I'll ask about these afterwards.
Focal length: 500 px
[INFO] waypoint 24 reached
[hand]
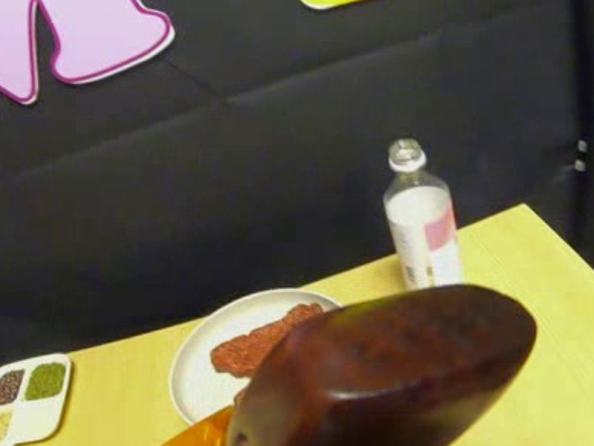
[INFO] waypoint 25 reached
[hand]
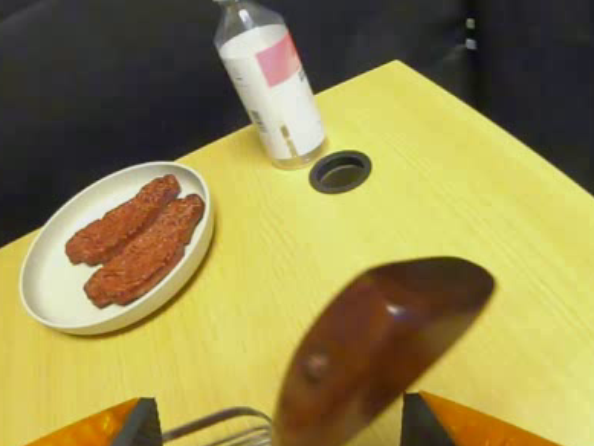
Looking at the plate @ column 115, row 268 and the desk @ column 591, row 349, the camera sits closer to the desk.
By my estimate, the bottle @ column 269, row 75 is 37.4 centimetres from the camera.
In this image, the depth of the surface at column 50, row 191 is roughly 61.8 centimetres.
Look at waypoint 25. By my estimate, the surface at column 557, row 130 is 76.7 centimetres from the camera.
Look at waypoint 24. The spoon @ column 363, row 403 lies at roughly 5.0 centimetres from the camera.
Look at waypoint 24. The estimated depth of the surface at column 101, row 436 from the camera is 46.2 centimetres.
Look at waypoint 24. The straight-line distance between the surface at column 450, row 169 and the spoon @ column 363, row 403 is 72.9 centimetres.
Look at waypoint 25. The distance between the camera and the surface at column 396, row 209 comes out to 36.7 centimetres.
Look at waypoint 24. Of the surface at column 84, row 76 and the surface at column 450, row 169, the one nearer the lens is the surface at column 84, row 76.
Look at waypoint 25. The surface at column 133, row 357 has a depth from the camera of 33.8 centimetres.
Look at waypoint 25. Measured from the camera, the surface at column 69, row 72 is 53.4 centimetres away.
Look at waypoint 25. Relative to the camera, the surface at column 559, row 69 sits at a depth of 67.5 centimetres.
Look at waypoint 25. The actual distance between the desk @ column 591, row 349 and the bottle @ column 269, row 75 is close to 31.9 centimetres.
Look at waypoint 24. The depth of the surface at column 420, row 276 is 46.6 centimetres.
